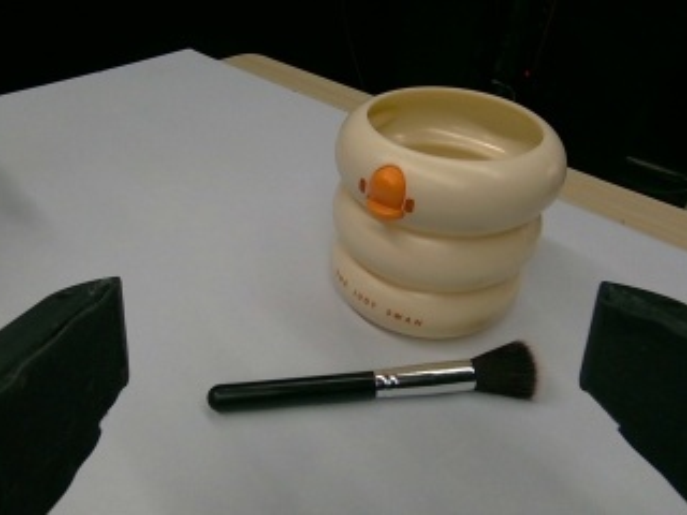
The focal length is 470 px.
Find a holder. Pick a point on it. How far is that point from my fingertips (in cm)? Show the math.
Where the fingertips would meet: at (343, 284), depth ≈ 11.2 cm
Holder: at (447, 211), depth ≈ 18.5 cm
Ahead = object depth - fingertip depth = 18.5 - 11.2 = 7.3 cm
Right of the fingertips ≈ 4.7 cm
Down from the fingertips ≈ -2.5 cm
Distance = sqrt(ahead^2 + right^2 + down^2) = sqrt(7.3^2 + 4.7^2 + (-2.5)^2) = 9.0 cm
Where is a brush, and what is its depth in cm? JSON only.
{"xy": [374, 383], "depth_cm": 20.8}
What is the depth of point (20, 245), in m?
0.301
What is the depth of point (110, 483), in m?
0.183
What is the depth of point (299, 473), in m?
0.186
